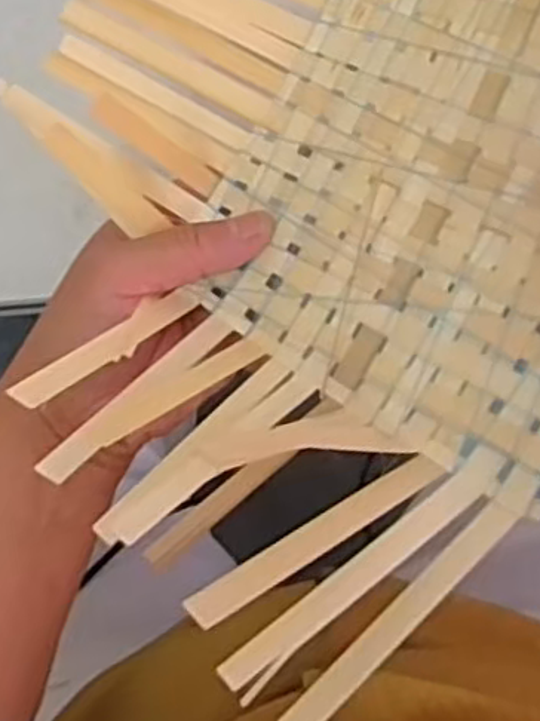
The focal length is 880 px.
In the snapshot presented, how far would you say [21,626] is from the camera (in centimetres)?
34.7

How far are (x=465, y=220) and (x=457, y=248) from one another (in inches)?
0.40

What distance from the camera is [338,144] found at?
0.326 metres

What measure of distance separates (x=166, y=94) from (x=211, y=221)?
0.055 meters

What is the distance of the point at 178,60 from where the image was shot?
0.327 metres

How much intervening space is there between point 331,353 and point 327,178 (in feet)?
0.217

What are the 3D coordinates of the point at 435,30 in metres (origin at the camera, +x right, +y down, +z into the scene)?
(0.062, -0.122, 0.308)

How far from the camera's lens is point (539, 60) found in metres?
0.289

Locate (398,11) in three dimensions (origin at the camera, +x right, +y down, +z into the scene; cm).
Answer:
(4.9, -13.2, 31.5)

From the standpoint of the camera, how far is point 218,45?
1.076 feet

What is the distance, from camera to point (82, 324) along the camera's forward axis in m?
0.319

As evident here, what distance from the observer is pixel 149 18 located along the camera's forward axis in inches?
12.63

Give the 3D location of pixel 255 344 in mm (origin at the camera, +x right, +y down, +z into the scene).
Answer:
(-5, -7, 323)

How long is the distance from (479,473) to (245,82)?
16.8 cm

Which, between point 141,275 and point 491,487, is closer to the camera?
point 491,487

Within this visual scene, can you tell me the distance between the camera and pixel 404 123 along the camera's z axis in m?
0.314

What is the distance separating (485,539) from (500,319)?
0.068 m

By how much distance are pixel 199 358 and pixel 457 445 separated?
0.316 ft

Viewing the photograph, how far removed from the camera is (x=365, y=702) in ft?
1.136

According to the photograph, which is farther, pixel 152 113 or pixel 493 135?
pixel 152 113
